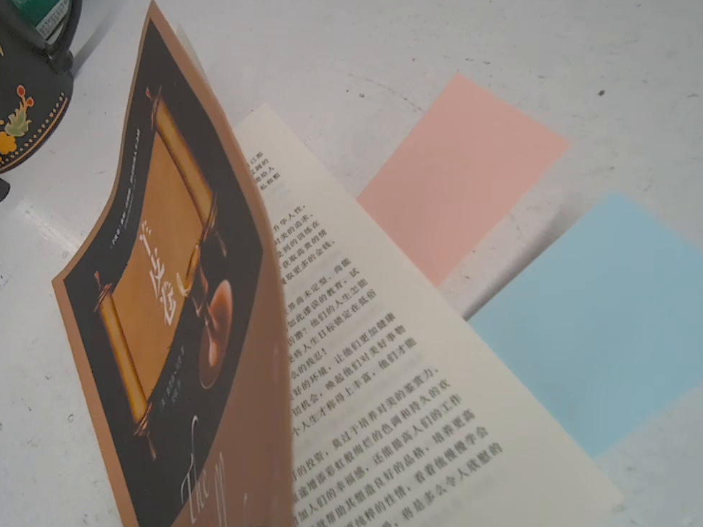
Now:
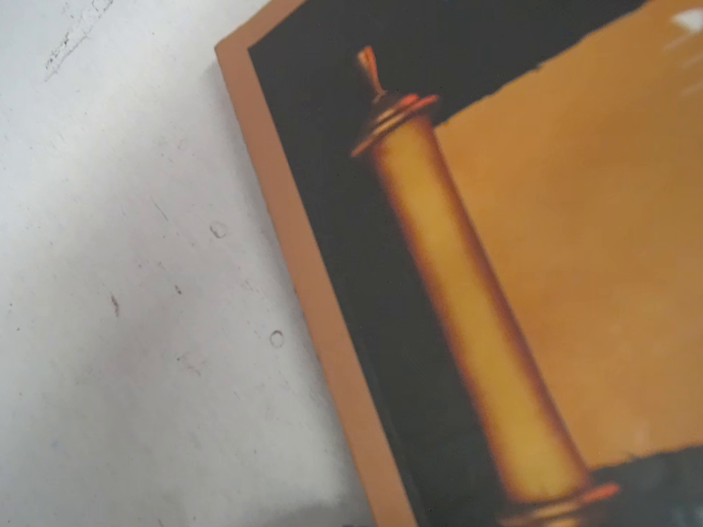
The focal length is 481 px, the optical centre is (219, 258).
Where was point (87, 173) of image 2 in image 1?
out of view
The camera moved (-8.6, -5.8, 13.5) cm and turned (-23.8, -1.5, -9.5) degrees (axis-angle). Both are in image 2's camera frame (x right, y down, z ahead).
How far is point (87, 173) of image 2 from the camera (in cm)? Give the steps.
Match in image 1: out of view, so can't triangulate
Depth ≈ 14.7 cm
